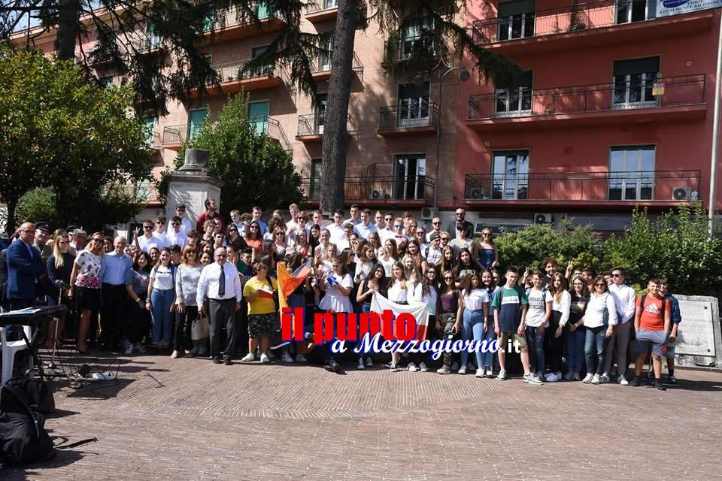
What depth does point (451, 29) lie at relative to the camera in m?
18.3

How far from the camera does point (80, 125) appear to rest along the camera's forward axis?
15000 mm

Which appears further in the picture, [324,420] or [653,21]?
[653,21]

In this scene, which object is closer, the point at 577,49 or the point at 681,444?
the point at 681,444

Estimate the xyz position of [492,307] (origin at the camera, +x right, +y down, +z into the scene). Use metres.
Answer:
(2.15, 1.09, 8.92)

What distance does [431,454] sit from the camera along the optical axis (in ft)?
16.3

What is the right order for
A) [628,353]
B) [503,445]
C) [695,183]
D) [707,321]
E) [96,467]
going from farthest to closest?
[695,183] → [707,321] → [628,353] → [503,445] → [96,467]

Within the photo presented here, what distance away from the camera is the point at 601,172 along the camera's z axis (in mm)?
22125

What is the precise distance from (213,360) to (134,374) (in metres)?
1.43

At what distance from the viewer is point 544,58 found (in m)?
23.5

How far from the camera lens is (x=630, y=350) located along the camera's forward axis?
913 centimetres

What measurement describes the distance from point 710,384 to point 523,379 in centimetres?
331

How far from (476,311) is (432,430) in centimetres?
349

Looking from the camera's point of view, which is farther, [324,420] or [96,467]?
[324,420]

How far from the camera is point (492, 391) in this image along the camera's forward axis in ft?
25.6

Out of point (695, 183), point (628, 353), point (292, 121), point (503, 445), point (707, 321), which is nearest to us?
point (503, 445)

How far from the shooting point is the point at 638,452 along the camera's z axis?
5254 mm

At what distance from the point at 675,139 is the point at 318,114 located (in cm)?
1610

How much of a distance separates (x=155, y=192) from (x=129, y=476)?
30.6 metres

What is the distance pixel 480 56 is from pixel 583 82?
266 inches

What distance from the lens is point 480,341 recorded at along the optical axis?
897cm

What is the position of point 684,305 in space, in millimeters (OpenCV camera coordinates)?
(6566, 1322, 11086)

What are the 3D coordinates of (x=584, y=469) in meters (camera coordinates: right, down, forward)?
(1.94, 1.98, 4.72)
